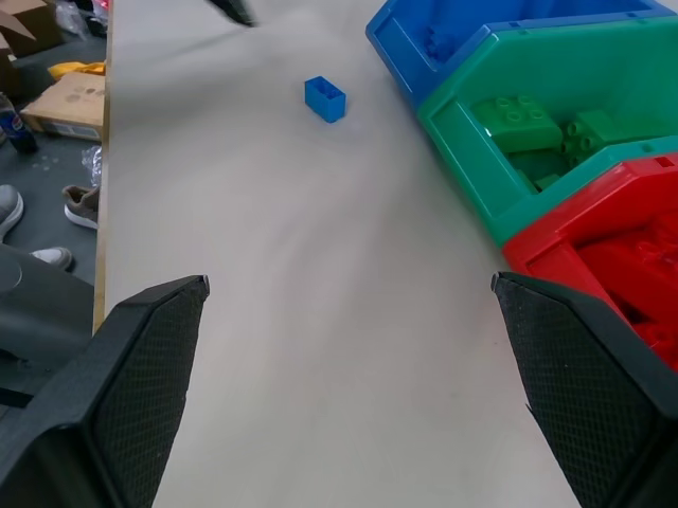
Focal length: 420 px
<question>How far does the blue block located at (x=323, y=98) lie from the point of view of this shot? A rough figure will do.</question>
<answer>Looks like 32 centimeters.</answer>
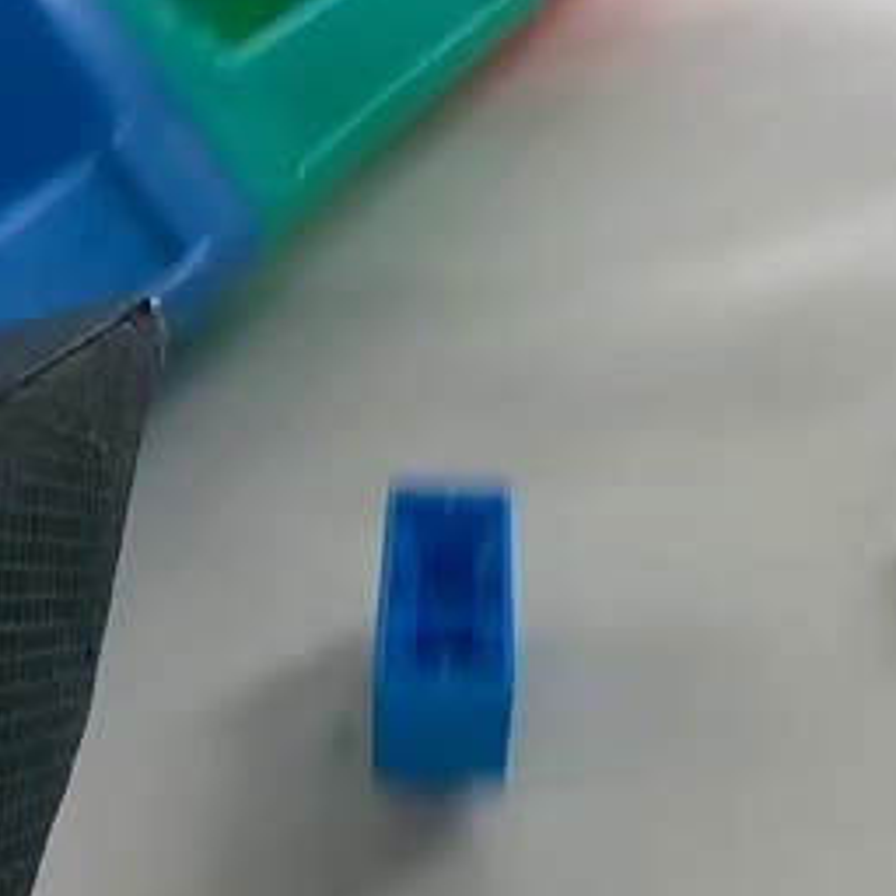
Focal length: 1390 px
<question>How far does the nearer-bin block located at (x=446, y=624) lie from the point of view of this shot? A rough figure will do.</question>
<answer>Looks like 16 centimeters.</answer>
